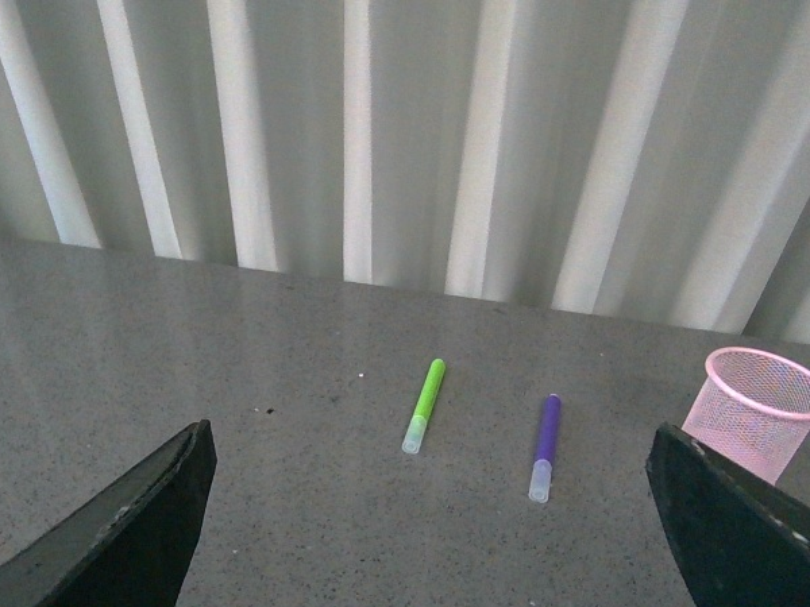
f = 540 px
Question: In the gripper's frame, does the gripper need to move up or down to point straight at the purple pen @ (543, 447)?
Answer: down

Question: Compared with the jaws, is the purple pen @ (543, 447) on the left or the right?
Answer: right

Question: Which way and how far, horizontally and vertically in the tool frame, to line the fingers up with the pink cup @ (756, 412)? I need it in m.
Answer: 0.277 m to the right, 0.184 m down

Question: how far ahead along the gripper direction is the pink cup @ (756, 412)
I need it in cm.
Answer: 24.0 cm

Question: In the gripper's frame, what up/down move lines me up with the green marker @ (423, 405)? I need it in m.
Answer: 0.250 m down

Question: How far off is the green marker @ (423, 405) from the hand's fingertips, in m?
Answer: 0.420 m

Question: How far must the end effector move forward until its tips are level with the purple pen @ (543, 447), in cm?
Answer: 28.4 cm

